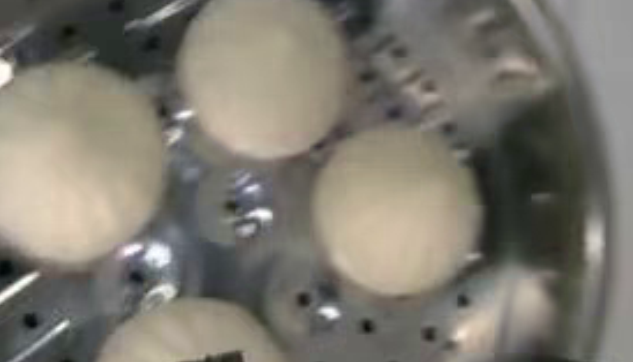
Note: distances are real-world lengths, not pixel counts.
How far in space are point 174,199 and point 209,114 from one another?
0.130ft

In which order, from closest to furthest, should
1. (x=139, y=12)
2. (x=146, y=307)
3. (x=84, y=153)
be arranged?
(x=84, y=153)
(x=146, y=307)
(x=139, y=12)

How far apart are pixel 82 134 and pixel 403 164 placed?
127 mm

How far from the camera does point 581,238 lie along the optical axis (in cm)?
31.3

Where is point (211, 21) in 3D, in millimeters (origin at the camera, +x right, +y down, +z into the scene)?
(-44, -67, 321)

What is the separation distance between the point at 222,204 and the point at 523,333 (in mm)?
147

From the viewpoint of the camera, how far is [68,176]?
27.8 centimetres

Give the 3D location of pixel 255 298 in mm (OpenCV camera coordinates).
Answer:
(-26, 50, 325)

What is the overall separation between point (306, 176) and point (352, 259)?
0.153 feet

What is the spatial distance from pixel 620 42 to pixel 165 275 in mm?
354

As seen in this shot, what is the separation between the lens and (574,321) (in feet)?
1.020

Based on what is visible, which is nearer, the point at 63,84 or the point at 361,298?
the point at 63,84

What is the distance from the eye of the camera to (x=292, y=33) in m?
0.320

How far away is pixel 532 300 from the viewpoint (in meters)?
0.339

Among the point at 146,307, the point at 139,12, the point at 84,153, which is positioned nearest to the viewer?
the point at 84,153

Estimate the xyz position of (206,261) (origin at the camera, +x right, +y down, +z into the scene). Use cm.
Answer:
(-4.6, 3.4, 32.3)

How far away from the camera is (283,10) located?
324 mm

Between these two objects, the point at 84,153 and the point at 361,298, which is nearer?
the point at 84,153

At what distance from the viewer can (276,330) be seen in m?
0.324

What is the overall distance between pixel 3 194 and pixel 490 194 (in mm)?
216

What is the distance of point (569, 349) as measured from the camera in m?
0.309

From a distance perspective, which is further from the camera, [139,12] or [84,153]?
[139,12]

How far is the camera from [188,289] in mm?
317
